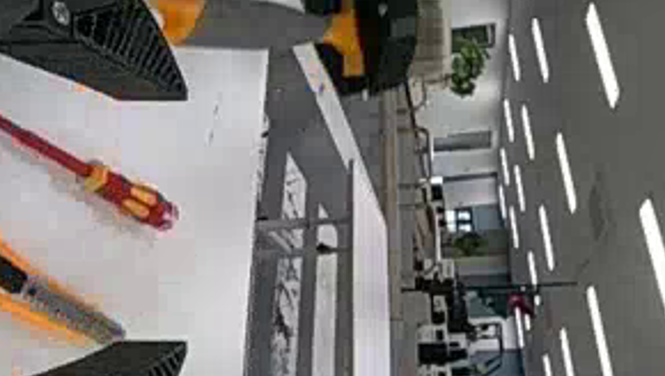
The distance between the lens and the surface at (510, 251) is 1364 centimeters.
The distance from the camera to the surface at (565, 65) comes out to 680 centimeters.
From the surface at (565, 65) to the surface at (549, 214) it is 289 centimeters.
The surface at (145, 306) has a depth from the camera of 45 centimeters.
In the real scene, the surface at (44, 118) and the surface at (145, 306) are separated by 18 centimeters, point to point.
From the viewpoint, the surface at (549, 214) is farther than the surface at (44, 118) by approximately 823 centimeters.
